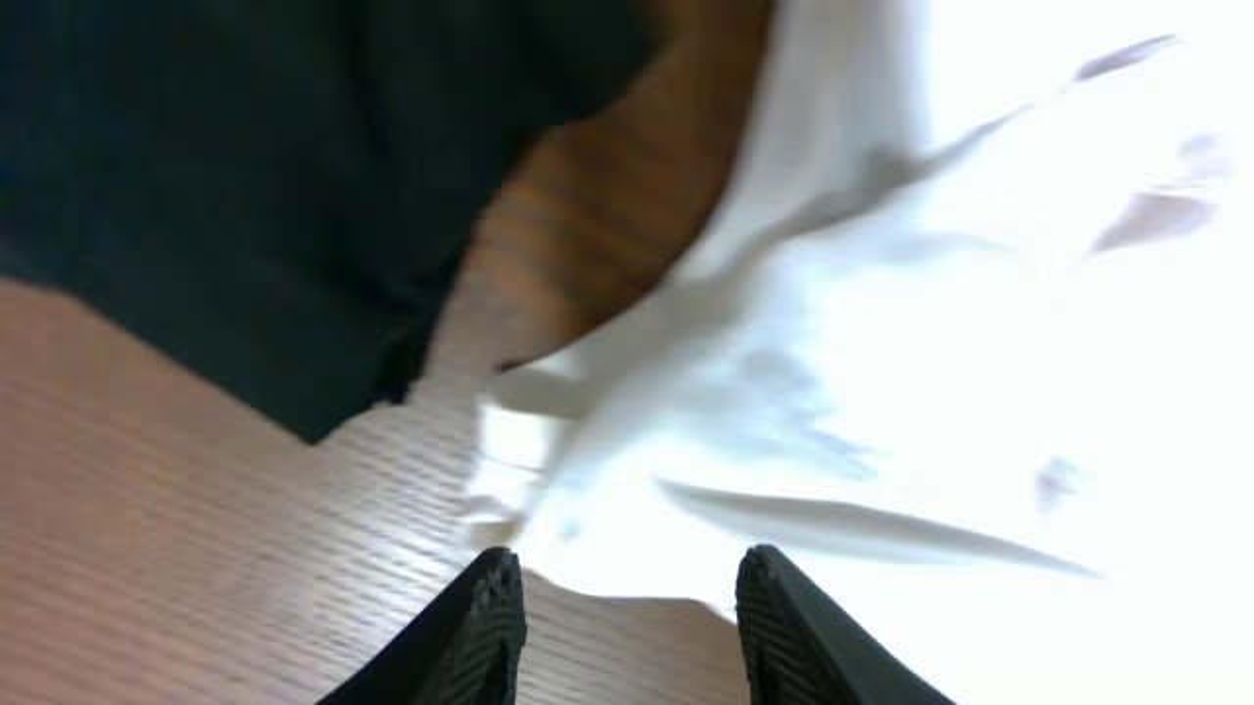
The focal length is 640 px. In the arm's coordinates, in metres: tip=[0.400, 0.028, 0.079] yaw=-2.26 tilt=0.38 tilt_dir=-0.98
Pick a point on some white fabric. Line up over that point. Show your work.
White fabric: at (825, 408)
Where the gripper would land: (595, 447)
Gap right in the picture ≈ 0.064 m
Gap up in the picture ≈ 0.010 m
Picture right, in the arm's axes = (cos(yaw), sin(yaw)) = (cos(-2.26), sin(-2.26)) = (-0.636, -0.772)
Picture up, in the arm's axes = (-sin(yaw), cos(yaw)) = (0.772, -0.636)
Move = gap right * picture right + gap up * picture up = 0.064 * (-0.636, -0.772) + 0.010 * (0.772, -0.636) = (-0.033, -0.056) m
New position = tip + move = (0.400, 0.028) + (-0.033, -0.056) = (0.367, -0.028) m
Length of the move = sqrt((-0.033)^2 + (-0.056)^2) = 0.065 m
Already lined up (within 0.02 m)? 0.065 >= 0.02, so no
